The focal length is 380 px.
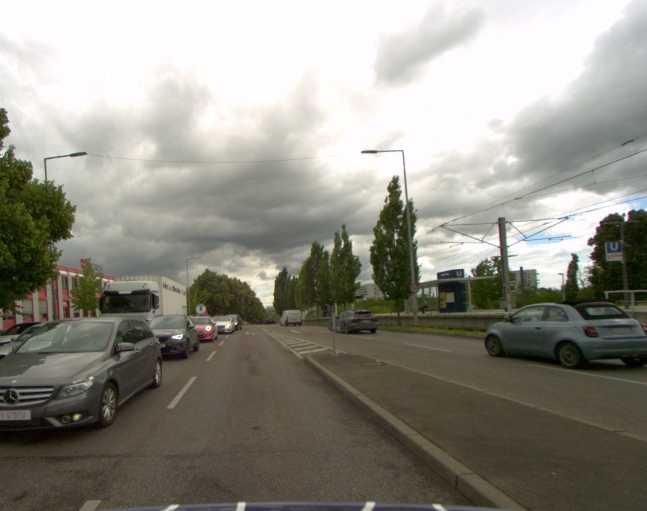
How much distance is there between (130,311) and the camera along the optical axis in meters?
16.2

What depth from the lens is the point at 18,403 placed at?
3673mm

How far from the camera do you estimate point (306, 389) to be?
7642 mm

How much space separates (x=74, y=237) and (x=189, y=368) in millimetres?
11143

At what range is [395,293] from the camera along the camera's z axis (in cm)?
2702

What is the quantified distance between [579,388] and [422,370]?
10.3ft

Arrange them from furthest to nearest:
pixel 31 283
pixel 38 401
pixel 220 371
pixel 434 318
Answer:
pixel 434 318, pixel 31 283, pixel 220 371, pixel 38 401

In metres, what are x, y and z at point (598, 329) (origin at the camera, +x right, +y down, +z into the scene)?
(5.54, 1.62, 9.17)

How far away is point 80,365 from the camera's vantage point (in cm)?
461

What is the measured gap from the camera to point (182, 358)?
11.6 meters

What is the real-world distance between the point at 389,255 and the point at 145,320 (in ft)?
56.2

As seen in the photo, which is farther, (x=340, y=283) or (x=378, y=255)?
(x=340, y=283)

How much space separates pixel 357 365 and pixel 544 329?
445 centimetres

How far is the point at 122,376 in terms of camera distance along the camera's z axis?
5.24 meters

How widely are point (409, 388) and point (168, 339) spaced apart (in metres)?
7.68

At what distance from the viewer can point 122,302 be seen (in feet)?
57.6

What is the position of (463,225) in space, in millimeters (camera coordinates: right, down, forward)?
(8988, -1812, 28936)

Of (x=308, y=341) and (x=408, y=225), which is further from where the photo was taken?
(x=408, y=225)

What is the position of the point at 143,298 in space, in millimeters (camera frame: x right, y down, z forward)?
(-9296, 2112, 18220)

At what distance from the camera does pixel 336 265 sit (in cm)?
3892

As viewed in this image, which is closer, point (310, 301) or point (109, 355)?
point (109, 355)

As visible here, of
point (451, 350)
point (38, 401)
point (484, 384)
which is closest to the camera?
point (38, 401)

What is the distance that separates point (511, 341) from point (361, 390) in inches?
231
